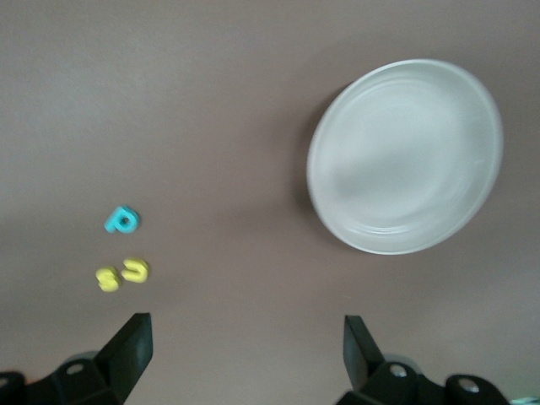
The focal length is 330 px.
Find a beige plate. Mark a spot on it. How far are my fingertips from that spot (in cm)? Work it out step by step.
Where the fingertips would meet: at (250, 322), depth ≈ 16.4 cm
Beige plate: at (405, 160), depth ≈ 34.4 cm
Forward = object depth - fingertip depth = 34.4 - 16.4 = 18.0 cm
Right of the fingertips ≈ 15.2 cm
Down from the fingertips ≈ -10.5 cm
Distance = sqrt(forward^2 + right^2 + down^2) = sqrt(18.0^2 + 15.2^2 + (-10.5)^2) = 25.8 cm
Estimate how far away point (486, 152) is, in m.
0.336
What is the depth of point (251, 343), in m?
0.413
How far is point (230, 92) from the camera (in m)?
0.314
